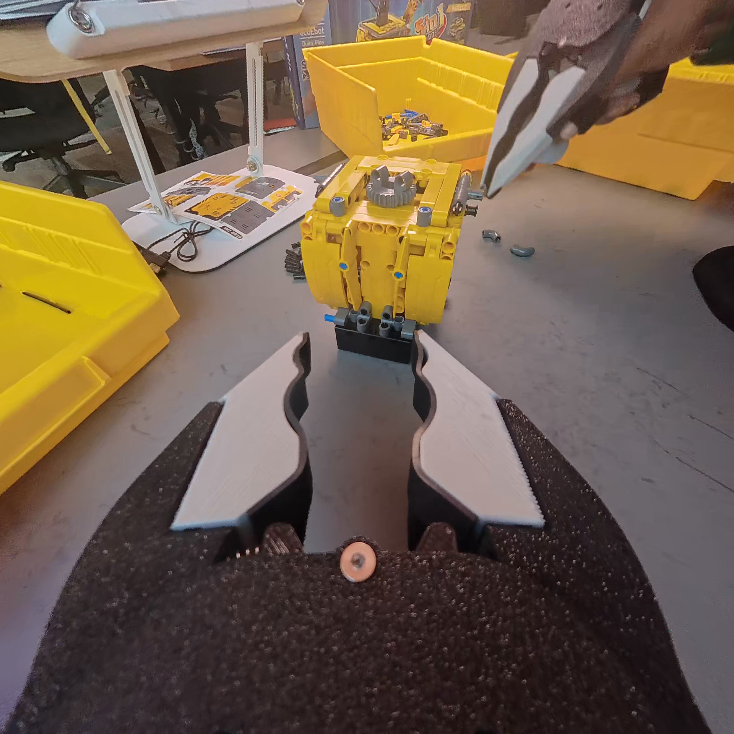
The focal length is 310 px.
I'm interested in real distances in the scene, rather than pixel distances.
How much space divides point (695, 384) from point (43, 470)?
0.428 metres

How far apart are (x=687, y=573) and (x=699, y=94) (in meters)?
0.442

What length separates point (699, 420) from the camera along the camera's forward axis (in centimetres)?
19.7

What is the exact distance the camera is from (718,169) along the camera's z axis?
0.332 m

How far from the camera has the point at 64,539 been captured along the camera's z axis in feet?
0.540

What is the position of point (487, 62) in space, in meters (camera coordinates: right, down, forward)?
(0.162, -0.409, 0.413)

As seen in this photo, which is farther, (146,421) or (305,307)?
(305,307)

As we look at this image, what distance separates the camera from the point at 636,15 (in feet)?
0.681

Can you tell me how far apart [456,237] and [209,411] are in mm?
142

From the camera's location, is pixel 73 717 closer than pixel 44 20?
Yes

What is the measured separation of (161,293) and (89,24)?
162 millimetres

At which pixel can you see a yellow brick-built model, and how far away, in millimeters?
(379,242), 175 millimeters

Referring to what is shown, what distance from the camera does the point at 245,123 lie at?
2.099m

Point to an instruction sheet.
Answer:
(222, 206)

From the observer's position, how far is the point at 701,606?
142 millimetres

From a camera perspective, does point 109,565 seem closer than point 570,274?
Yes

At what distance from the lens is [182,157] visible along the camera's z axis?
5.724 feet

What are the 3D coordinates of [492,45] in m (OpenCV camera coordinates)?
(0.284, -0.726, 0.695)

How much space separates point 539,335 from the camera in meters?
0.245
